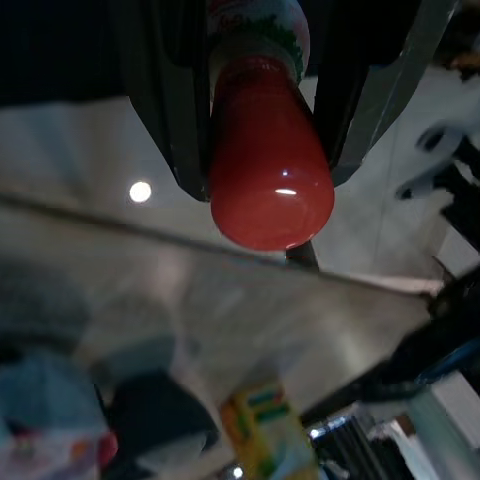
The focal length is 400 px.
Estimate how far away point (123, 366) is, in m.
0.317
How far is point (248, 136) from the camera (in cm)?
7.6
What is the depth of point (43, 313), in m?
0.225
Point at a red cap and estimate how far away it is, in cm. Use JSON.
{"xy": [269, 177], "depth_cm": 7.2}
